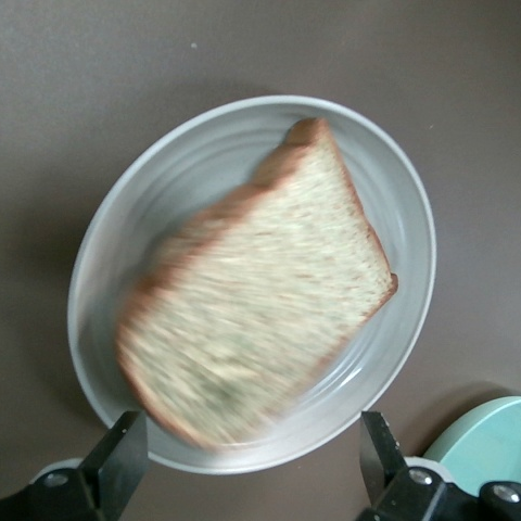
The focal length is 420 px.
| remaining gripper advance to the blue plate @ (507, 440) | 23.8cm. |
| left or right from the jaws to the blue plate | Right. |
| remaining gripper advance to the bread slice | 2.5cm. |
| left-right and up-down from the tool axis to the bread slice | 0.5cm to the right, 5.3cm up. |
